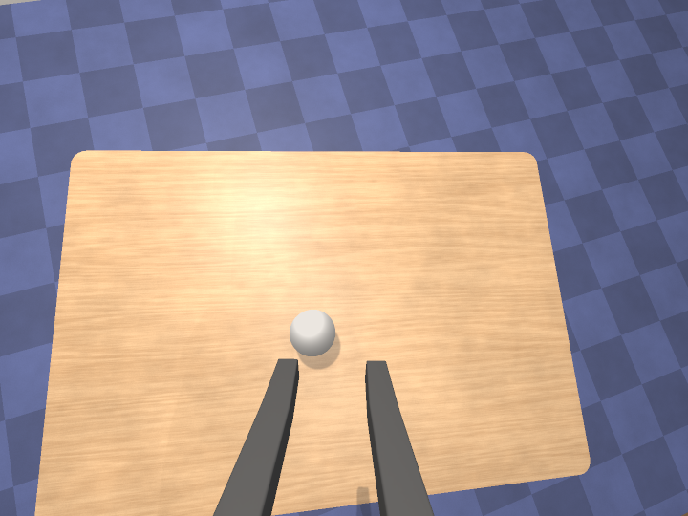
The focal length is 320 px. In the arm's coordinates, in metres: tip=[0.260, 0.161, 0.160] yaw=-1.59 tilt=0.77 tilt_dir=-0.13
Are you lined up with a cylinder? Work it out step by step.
Cylinder: pixel (312, 333)
Spot straight below the gripper: (316, 337)
Gap right in the image ≈ -0.003 m
Gap up in the image ≈ 0.004 m
Image right, in the arm's axes = (cos(yaw), sin(yaw)) = (cos(-1.59), sin(-1.59)) = (-0.019, -1.000)
Image up, in the arm's axes = (-sin(yaw), cos(yaw)) = (1.000, -0.019)
Move = gap right × image right + gap up × image up = -0.003 × (-0.019, -1.000) + 0.004 × (1.000, -0.019) = (0.004, 0.003) m
Target = tip + move = (0.260, 0.161) + (0.004, 0.003) = (0.264, 0.164) m
Distance to move = √(0.004² + 0.003²) = 0.005 m
Lined up (within 0.02 m)? 0.005 < 0.02, so yes
